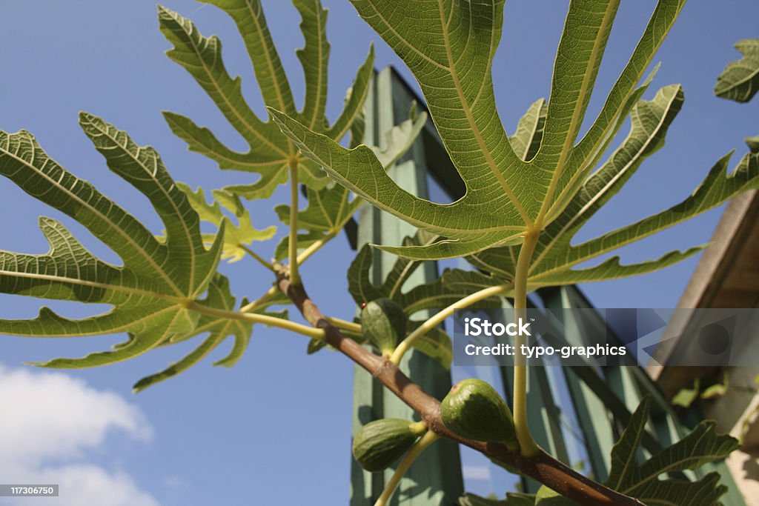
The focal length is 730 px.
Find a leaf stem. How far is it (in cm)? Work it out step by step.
Location: (518, 341)
Edge pixels: (523, 455), (530, 230)
Size in pixels = √((530 − 523)² + (455 − 230)²) = 225 px
True size ≈ 10.4 cm
Depth = focal length × true size ÷ size in pixels = 730 × 10.4 ÷ 225 = 33.7 cm
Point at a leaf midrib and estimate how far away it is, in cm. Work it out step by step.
Location: (605, 186)
Edge pixels: (530, 271), (675, 93)
Size in pixels = √((675 − 530)² + (271 − 93)²) = 230 px
True size ≈ 13.2 cm
Depth = focal length × true size ÷ size in pixels = 730 × 13.2 ÷ 230 = 41.9 cm
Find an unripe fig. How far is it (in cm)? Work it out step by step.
Location: (477, 413)
Edge pixels: (448, 394), (515, 436)
Size in pixels = √((515 − 448)² + (436 − 394)²) = 79 px
True size ≈ 3.4 cm
Depth = focal length × true size ÷ size in pixels = 730 × 3.4 ÷ 79 = 31.4 cm
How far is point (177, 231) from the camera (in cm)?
40.0
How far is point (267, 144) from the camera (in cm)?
48.9
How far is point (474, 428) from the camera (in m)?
0.316
